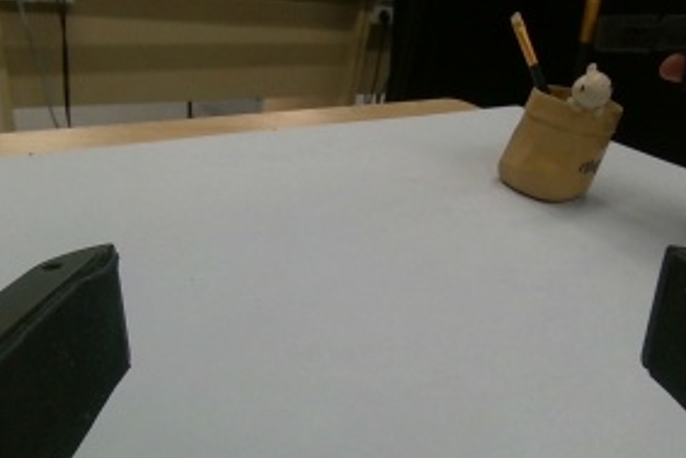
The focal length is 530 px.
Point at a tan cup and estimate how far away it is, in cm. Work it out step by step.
Pixel: (549, 165)
Edge pixels: (534, 198), (574, 107)
Apparent size = sqrt((574 - 534)^2 + (198 - 107)^2) = 99 px
Actual size ≈ 7.4 cm
Depth = focal length * actual size / apparent size = 530 * 7.4 / 99 = 39.6 cm
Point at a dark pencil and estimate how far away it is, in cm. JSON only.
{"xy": [527, 52], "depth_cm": 41.5}
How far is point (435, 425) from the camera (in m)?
0.207
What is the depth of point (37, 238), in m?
0.272
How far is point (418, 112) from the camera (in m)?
0.680
